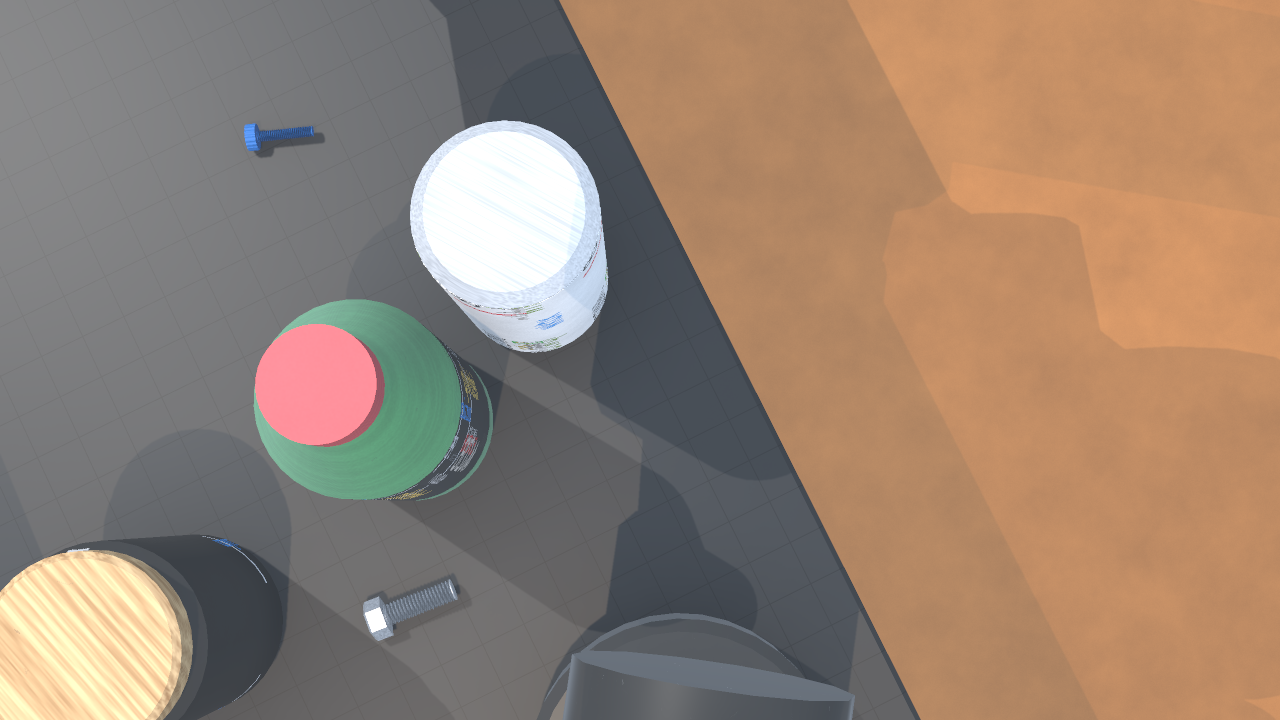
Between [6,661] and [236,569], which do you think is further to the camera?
[236,569]

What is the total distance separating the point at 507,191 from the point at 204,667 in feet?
0.533

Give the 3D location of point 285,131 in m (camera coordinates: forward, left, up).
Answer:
(0.566, 0.127, 0.082)

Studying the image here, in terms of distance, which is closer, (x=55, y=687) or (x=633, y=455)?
(x=55, y=687)

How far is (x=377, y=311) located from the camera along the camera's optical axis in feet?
1.432

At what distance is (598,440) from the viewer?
0.562 m

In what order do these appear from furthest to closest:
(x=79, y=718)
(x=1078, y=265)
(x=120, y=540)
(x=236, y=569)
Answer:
(x=1078, y=265) → (x=236, y=569) → (x=120, y=540) → (x=79, y=718)

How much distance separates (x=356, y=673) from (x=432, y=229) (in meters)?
0.195

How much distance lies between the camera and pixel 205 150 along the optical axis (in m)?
0.571

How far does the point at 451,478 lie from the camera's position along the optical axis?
515 mm

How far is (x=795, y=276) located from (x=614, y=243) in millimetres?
731

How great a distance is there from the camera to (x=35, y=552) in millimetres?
558

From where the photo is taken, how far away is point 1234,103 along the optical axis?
1.301 m

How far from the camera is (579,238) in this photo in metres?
0.433

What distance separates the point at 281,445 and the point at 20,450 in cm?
18.4

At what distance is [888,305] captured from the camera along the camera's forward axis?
1.285 m

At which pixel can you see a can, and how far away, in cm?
(513, 233), 43.3 cm

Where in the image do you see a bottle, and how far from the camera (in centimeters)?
(370, 405), 38.8 centimeters

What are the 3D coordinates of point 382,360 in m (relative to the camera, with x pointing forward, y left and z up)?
(0.412, 0.067, 0.000)
